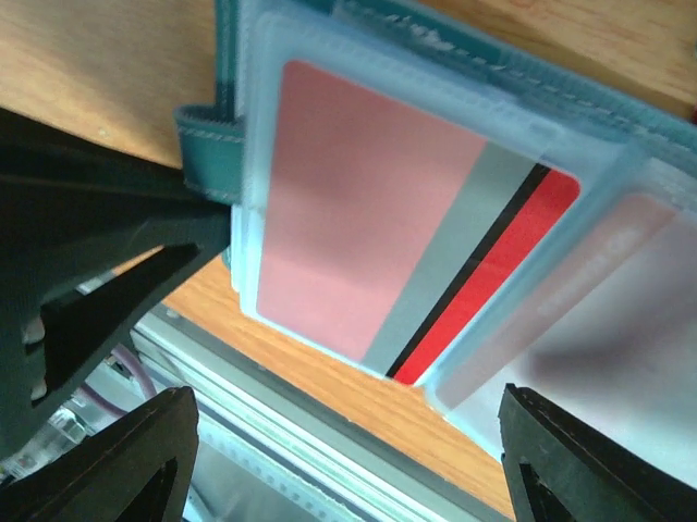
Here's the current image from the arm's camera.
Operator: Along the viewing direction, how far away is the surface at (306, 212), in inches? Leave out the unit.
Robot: 3.7
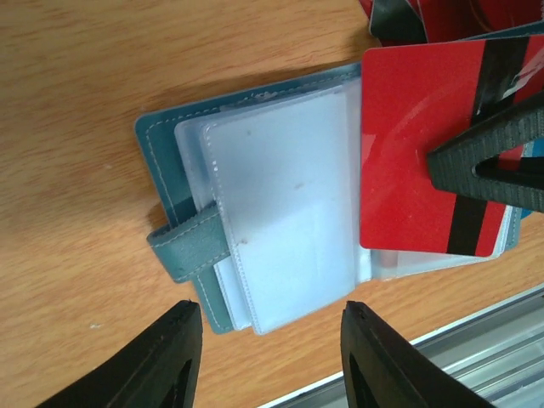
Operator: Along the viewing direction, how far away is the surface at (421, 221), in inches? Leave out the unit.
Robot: 5.4
